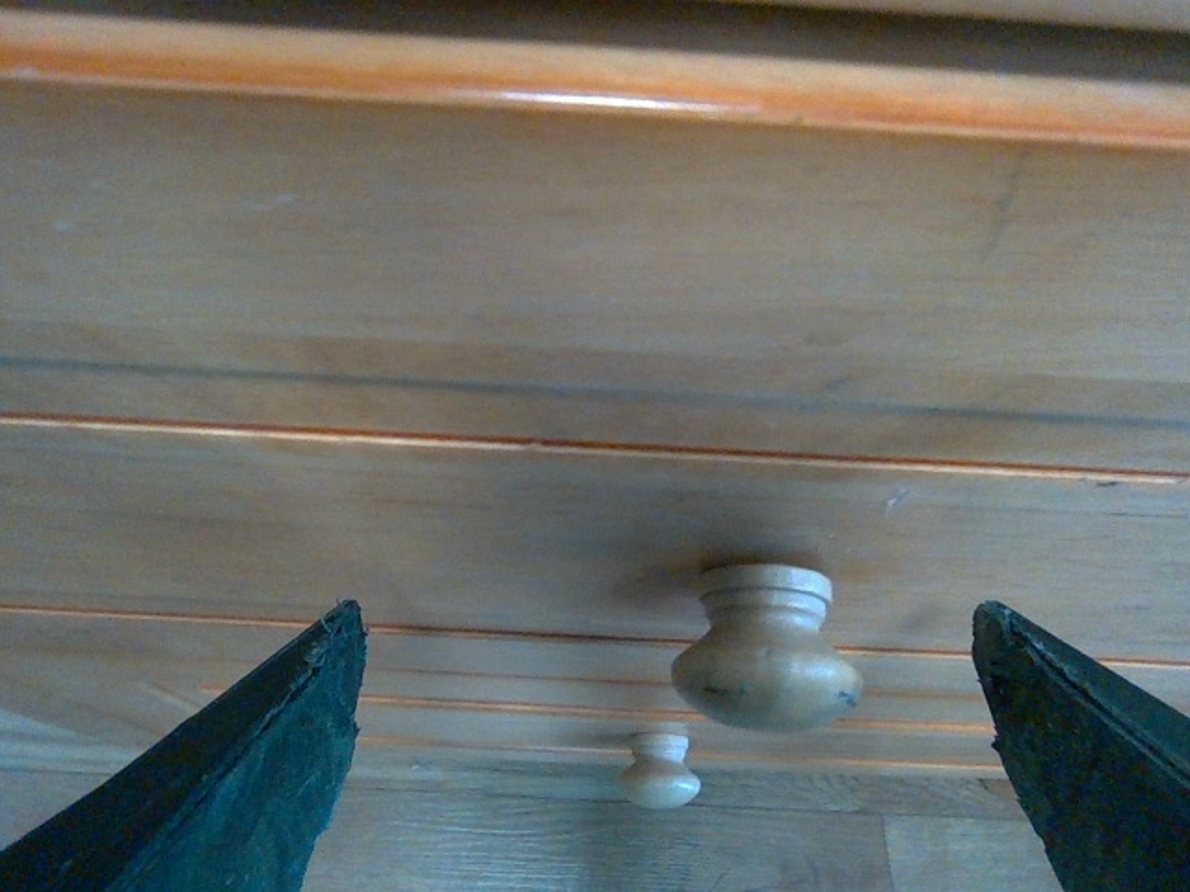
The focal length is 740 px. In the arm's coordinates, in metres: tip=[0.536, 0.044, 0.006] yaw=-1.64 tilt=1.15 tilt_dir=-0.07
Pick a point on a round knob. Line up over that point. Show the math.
Round knob: at (763, 647)
Going straight down, the gripper lands at: (654, 620)
Error right in the picture ≈ 0.013 m
Error up in the picture ≈ -0.006 m
Picture right, in the arm's axes = (cos(yaw), sin(yaw)) = (cos(-1.64), sin(-1.64)) = (-0.069, -0.998)
Picture up, in the arm's axes = (-sin(yaw), cos(yaw)) = (0.998, -0.069)
Move = error right × picture right + error up × picture up = 0.013 × (-0.069, -0.998) + (-0.006) × (0.998, -0.069) = (-0.007, -0.013) m
Target = tip + move = (0.536, 0.044) + (-0.007, -0.013) = (0.529, 0.031) m
Length of the move = √((-0.007)² + (-0.013)²) = 0.015 m
Lined up before the move (within 0.02 m)? 0.015 < 0.02, so yes
